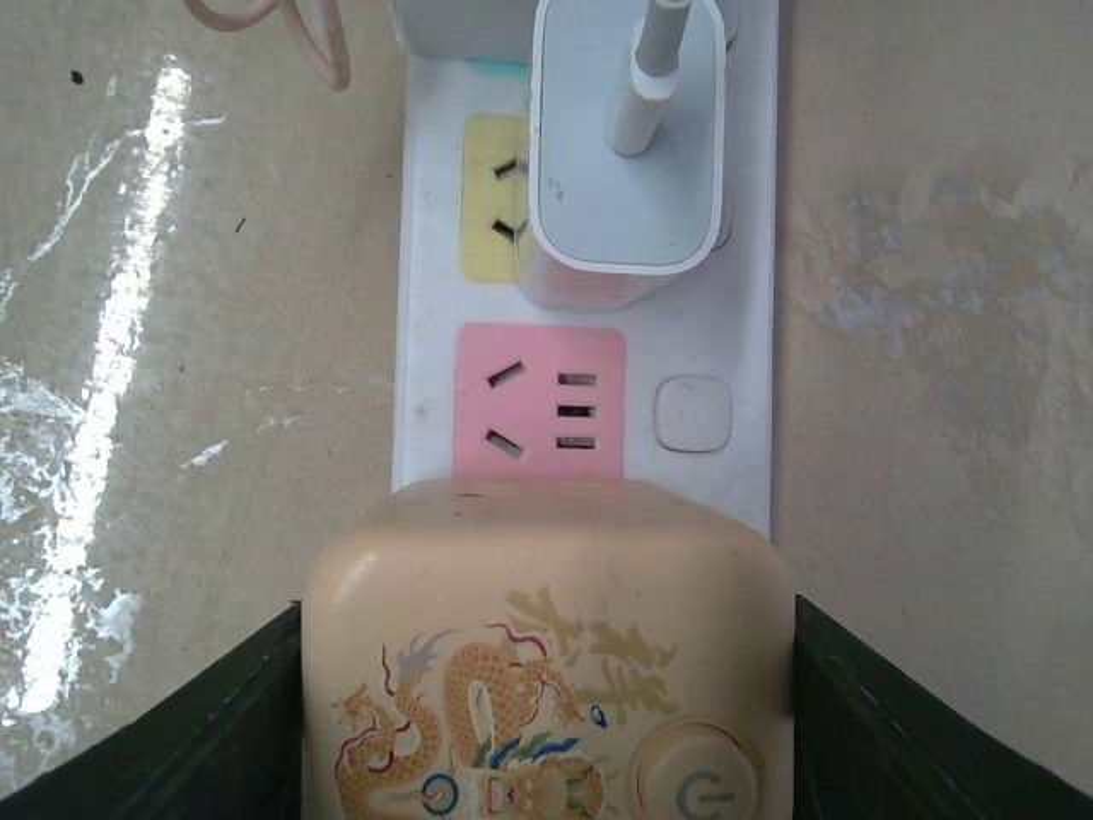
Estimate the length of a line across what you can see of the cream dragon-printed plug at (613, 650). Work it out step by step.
Physical span ~ 5.6 cm
Edges: (304, 650), (791, 650)
Span in pixels = 791 - 304 = 487 px
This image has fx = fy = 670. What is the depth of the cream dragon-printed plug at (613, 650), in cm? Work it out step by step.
Depth = focal length * physical span / span in pixels = 670 * 5.6 / 487 = 7.7 cm
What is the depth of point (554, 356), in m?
0.151
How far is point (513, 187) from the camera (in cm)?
16.0
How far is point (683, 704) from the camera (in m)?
0.067
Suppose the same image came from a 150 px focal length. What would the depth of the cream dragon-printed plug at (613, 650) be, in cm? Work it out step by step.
Depth = focal length * physical span / span in pixels = 150 * 5.6 / 487 = 1.7 cm
